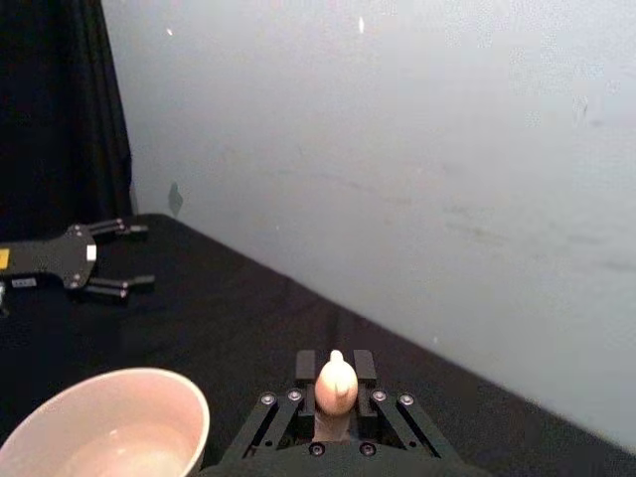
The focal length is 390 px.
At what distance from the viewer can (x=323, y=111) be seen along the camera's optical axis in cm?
50.3

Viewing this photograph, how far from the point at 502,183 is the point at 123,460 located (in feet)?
1.344

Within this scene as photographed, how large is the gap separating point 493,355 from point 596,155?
9.00 inches

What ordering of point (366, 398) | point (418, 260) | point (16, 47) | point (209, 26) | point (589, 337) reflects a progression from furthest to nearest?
point (16, 47) > point (209, 26) > point (418, 260) > point (589, 337) > point (366, 398)

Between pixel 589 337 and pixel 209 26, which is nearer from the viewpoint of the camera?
pixel 589 337

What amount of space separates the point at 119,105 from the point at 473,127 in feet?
2.732

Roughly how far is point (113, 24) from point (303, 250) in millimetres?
682

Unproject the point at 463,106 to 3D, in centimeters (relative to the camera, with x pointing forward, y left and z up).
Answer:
(38.1, -14.4, 12.9)

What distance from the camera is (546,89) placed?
12.98 inches

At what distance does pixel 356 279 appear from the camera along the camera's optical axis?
542mm

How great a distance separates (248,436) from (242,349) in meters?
0.360

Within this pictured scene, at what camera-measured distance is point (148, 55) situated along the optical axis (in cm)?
77.1

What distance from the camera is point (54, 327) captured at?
48.8 cm

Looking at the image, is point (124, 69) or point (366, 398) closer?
point (366, 398)

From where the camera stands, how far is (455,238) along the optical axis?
0.423 m

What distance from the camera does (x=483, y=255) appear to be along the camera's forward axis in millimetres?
407

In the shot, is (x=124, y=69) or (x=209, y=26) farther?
(x=124, y=69)

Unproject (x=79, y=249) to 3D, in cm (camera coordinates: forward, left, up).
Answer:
(38.5, 23.5, -1.1)

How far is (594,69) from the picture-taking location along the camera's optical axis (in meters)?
0.304

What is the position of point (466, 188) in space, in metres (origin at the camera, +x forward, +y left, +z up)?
(0.400, -0.154, 0.052)

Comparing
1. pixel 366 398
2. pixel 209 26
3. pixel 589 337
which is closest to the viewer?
pixel 366 398

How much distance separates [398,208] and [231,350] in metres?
0.259

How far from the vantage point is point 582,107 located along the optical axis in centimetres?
31.6
